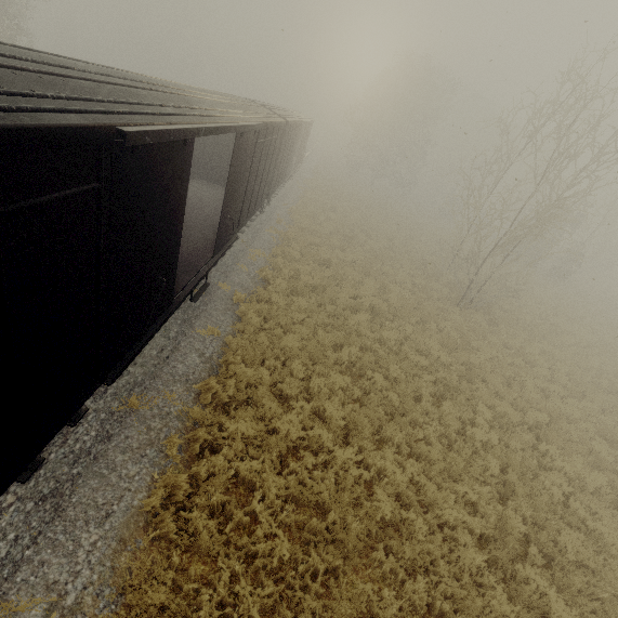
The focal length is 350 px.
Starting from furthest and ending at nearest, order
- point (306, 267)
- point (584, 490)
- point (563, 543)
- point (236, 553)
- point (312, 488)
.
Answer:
point (306, 267)
point (584, 490)
point (563, 543)
point (312, 488)
point (236, 553)

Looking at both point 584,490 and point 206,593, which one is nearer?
point 206,593

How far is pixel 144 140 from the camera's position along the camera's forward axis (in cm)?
398

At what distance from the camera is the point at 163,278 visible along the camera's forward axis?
615cm

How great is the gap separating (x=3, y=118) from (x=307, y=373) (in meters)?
7.55

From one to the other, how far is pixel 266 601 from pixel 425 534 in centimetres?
353

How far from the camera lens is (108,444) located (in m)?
5.81

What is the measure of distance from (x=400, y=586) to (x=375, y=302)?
32.9 ft

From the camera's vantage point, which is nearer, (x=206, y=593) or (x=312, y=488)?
(x=206, y=593)

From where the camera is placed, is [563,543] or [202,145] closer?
[563,543]

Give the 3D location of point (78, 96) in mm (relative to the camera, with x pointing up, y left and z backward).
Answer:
(2191, 2385, -3589)

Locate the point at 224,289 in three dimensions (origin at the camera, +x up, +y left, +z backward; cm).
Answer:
(64, 277, -1132)

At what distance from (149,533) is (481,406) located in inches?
360

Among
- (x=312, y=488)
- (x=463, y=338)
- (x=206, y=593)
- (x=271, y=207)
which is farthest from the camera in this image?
(x=271, y=207)

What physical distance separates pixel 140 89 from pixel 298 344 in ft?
22.6

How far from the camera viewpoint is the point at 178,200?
5.91 meters

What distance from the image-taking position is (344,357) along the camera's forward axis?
1037 centimetres

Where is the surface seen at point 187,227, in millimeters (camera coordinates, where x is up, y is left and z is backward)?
(2584, 3871, -11033)

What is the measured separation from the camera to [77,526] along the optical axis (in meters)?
4.70

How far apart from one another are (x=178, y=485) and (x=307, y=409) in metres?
3.15

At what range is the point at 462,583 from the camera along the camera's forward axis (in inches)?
228

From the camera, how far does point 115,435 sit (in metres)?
5.97
